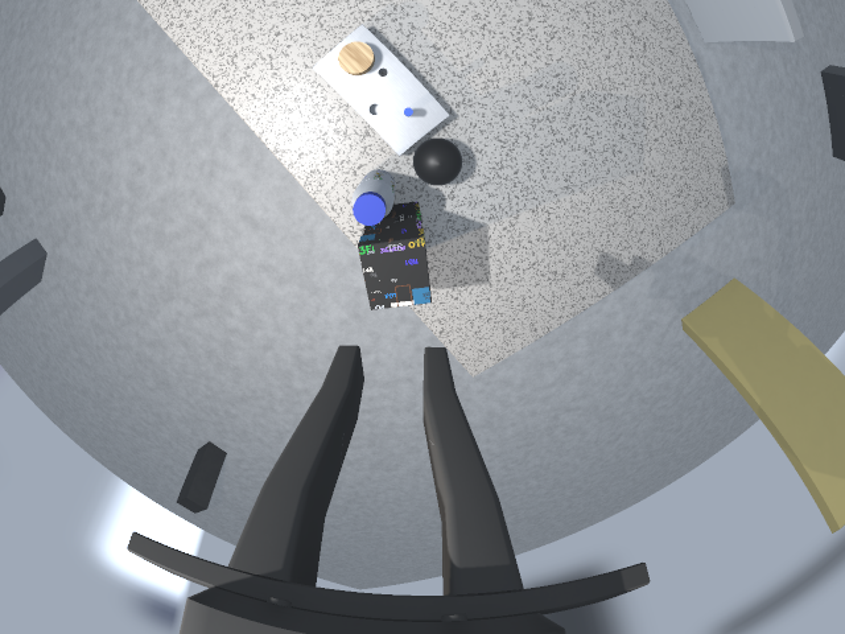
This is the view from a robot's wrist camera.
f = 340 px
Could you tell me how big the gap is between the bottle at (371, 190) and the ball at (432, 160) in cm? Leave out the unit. 2.8
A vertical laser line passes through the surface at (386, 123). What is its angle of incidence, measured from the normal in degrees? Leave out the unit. 0
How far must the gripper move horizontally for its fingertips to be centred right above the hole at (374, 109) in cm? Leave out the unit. 10.1
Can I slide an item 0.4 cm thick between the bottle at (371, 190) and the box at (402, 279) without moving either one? Yes
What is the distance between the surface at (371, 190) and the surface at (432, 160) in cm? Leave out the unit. 8.2
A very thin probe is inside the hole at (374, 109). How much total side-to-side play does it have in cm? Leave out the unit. 1.3
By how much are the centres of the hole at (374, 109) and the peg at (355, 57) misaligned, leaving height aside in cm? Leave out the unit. 6.3
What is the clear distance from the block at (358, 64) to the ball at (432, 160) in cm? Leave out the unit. 0.5
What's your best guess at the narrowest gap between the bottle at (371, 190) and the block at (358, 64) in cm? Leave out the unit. 2.6
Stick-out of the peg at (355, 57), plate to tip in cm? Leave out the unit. 1.9
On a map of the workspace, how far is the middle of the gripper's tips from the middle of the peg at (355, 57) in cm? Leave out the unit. 16.4
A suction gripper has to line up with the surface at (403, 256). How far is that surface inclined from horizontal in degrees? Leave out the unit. 0
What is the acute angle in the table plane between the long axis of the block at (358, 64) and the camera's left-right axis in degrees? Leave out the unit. 50
